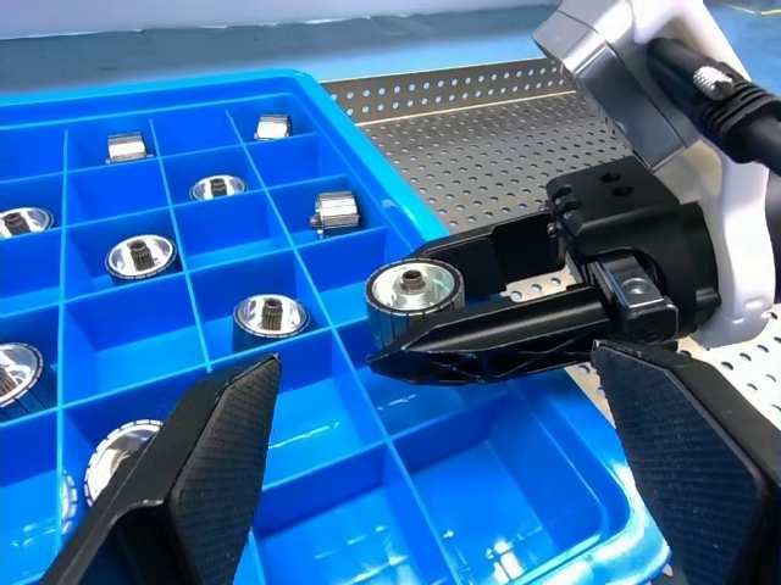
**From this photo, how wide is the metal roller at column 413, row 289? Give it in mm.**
roughly 34 millimetres

